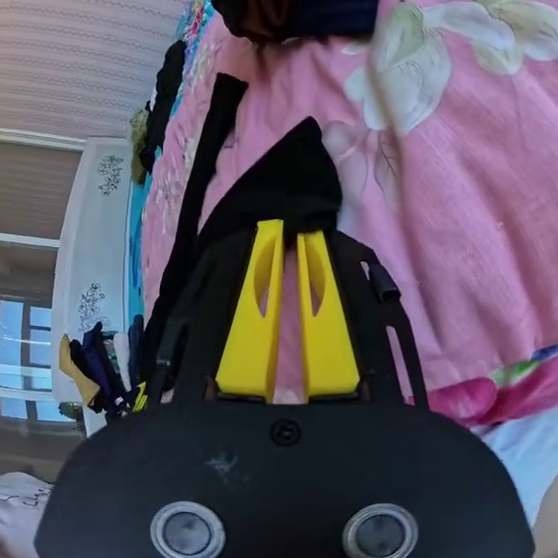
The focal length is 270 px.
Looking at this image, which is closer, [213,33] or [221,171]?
[221,171]

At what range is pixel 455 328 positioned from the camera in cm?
11.7

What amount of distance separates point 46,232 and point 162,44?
149.8 cm

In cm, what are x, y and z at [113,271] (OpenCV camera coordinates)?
(-100.9, -0.5, 148.2)

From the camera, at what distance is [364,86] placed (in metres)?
0.137

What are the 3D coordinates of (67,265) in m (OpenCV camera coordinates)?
(-1.270, -0.019, 1.342)

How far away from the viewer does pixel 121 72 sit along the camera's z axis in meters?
1.295

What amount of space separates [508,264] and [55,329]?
1767 mm

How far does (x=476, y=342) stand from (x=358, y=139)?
13.5 centimetres

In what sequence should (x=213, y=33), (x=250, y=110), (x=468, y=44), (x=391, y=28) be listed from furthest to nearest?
(x=213, y=33) > (x=250, y=110) > (x=391, y=28) > (x=468, y=44)

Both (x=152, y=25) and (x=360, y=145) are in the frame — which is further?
(x=152, y=25)

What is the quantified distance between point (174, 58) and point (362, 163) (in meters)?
1.105

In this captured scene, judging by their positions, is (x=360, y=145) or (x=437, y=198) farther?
(x=360, y=145)

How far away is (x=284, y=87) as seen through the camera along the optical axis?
20.5 centimetres

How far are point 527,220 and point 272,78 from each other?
0.257 metres

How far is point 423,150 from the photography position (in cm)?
11.1

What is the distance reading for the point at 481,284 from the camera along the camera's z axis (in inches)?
4.07

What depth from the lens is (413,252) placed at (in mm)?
129

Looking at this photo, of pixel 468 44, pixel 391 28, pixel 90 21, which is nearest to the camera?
pixel 468 44

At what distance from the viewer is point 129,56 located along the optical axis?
1208mm

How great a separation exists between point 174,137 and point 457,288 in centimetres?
74.6

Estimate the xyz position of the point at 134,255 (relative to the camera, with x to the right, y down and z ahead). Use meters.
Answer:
(-0.838, -0.107, 1.439)

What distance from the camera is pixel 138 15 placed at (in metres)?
0.971
